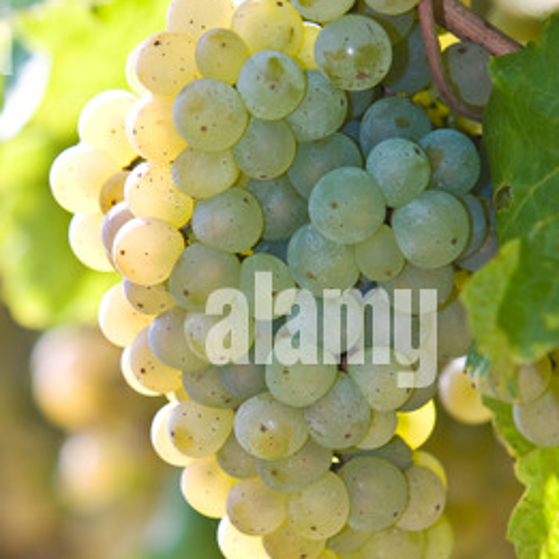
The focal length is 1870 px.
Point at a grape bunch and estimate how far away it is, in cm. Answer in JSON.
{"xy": [322, 228], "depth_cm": 35.9}
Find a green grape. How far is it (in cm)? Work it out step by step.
Location: (375, 493)
Endpoints: (365, 455), (382, 530)
Apparent size = √((382 − 365)² + (530 − 455)²) = 77 px
Physical size ≈ 1.6 cm
Depth = focal length × physical size ÷ apparent size = 1870 × 1.6 ÷ 77 = 38.9 cm
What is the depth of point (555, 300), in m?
0.344
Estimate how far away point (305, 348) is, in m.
0.365
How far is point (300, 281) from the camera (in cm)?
36.8
